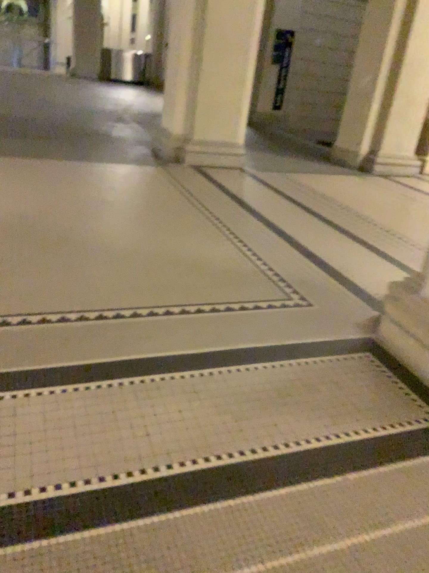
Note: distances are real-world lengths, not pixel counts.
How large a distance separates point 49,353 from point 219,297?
941mm

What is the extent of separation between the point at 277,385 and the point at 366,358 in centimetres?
51

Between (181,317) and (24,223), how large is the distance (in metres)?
1.48

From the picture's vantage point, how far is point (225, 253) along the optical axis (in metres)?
3.12

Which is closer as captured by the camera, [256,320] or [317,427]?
[317,427]

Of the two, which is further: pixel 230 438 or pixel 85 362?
pixel 85 362

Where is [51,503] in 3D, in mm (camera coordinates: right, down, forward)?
(-429, 590, 1269)

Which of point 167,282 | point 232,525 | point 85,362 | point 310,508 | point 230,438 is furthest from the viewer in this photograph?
point 167,282

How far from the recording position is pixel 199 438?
1554mm

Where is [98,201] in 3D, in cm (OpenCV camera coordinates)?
(-91, -62, 377)

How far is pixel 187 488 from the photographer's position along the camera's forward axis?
1375 mm

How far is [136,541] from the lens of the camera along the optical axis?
120 cm

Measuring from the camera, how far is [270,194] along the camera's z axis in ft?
15.4

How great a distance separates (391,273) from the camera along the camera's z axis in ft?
10.4

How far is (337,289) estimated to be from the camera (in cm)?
281

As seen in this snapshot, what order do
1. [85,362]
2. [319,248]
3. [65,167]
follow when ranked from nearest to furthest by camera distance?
[85,362], [319,248], [65,167]

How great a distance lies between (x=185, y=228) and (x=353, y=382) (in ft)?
6.14

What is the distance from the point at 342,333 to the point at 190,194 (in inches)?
95.1

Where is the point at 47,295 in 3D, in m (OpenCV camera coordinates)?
(-0.79, 0.07, 2.28)

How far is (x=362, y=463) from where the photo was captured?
1.55 meters

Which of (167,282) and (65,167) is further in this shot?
(65,167)

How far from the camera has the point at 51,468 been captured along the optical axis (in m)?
1.37

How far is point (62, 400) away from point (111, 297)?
79 centimetres
